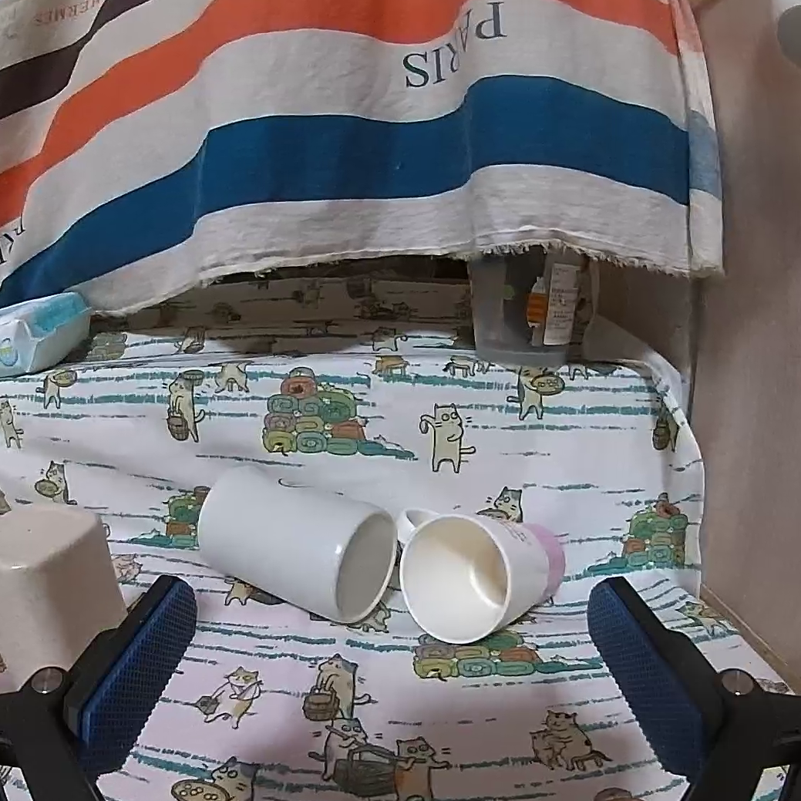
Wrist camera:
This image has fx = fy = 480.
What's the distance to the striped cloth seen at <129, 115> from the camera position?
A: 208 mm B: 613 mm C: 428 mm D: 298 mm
D
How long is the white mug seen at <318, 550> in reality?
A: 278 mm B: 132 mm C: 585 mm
B
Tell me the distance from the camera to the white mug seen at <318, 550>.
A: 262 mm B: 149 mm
A
